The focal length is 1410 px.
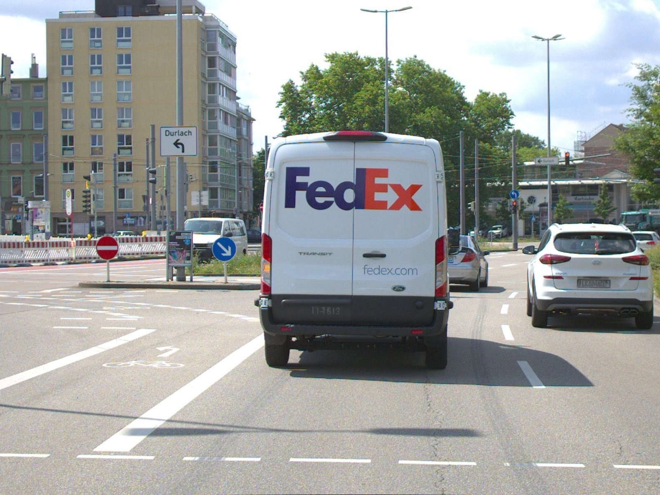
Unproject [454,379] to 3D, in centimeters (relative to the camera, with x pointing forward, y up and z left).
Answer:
(1463, -135, -129)

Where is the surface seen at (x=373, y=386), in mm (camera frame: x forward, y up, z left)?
(13864, -1358, -433)

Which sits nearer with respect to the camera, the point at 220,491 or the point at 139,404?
the point at 220,491

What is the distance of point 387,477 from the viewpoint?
28.7ft

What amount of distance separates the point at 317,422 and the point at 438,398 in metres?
2.11

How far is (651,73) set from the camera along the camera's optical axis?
46027 millimetres

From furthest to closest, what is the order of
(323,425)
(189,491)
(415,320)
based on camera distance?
(415,320) > (323,425) > (189,491)

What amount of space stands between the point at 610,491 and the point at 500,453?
1497mm

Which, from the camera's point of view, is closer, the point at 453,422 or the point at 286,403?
the point at 453,422

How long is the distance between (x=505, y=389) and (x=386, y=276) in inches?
63.7

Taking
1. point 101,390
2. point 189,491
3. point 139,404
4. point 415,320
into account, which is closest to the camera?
point 189,491

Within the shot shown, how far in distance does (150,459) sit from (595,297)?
1276 centimetres

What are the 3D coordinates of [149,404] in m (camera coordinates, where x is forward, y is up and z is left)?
(12.18, -1.35, 1.56)

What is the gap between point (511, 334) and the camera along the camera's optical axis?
68.3ft

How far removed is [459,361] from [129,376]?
421 centimetres

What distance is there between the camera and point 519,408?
40.4 feet

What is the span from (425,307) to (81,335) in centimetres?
668

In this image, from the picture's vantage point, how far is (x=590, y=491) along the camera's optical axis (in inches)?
333

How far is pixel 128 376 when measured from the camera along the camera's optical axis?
47.7ft

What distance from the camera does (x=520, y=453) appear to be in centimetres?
983

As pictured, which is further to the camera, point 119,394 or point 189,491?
point 119,394

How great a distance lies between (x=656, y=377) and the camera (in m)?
15.1

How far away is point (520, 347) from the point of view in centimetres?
1854
